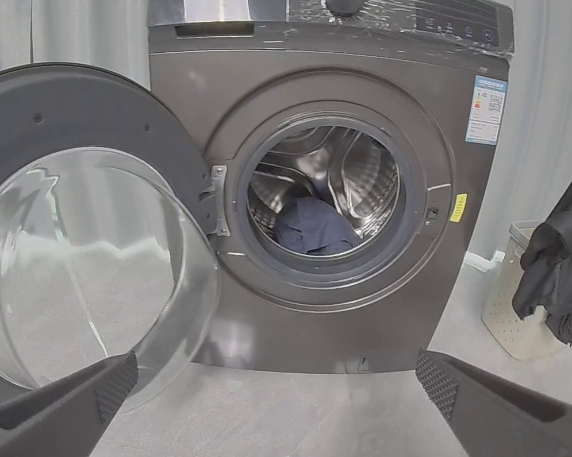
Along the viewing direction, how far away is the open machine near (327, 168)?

The camera is 76.4 cm from the open machine near (327, 168).

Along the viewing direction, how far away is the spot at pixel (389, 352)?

The camera is 68.0 cm from the spot at pixel (389, 352).

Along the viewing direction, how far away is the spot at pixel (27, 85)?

The camera is 18.3 cm from the spot at pixel (27, 85).

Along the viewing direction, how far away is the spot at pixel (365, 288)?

The camera is 58.9 cm from the spot at pixel (365, 288).

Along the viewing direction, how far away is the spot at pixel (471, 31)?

The camera is 35.6 cm from the spot at pixel (471, 31).

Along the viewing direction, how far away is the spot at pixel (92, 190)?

The camera is 27.6 cm from the spot at pixel (92, 190).

